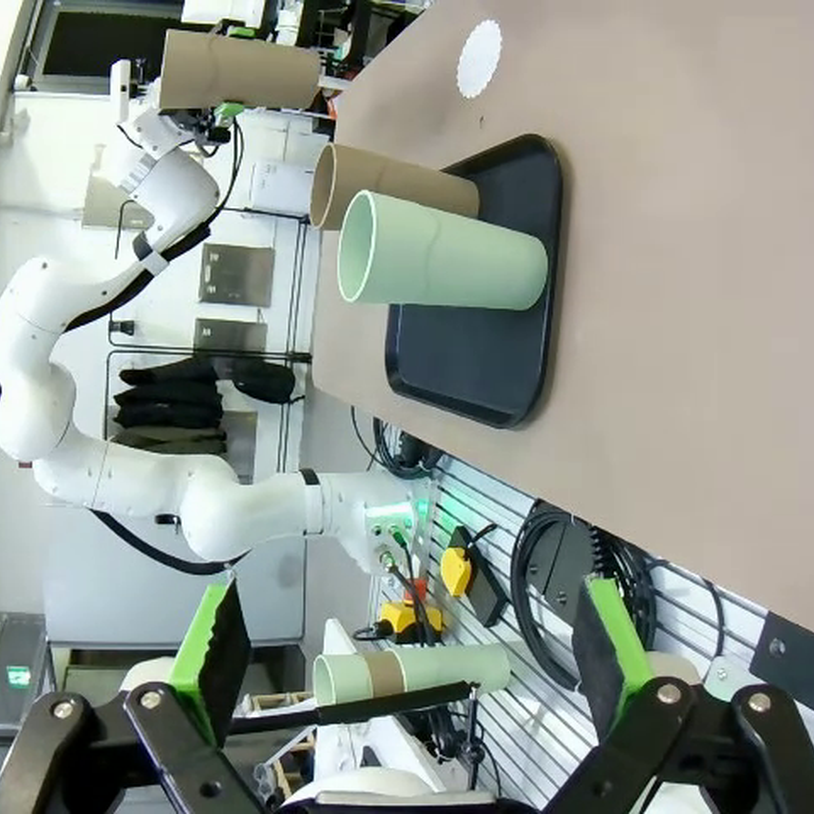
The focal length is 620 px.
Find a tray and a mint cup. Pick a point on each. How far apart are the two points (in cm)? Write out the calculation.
Tray: pixel (472, 363), depth ≈ 61.0 cm
Mint cup: pixel (409, 253), depth ≈ 43.5 cm
Difference across the image ≈ 9.3 cm
Depth difference = 61.0 - 43.5 = 17.5 cm
Straight-line distance = sqrt(difference across the image^2 + depth difference^2) = sqrt(9.3^2 + 17.5^2) = 19.8 cm
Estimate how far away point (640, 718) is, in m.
0.09
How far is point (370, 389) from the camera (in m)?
0.88
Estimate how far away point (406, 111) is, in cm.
78.6
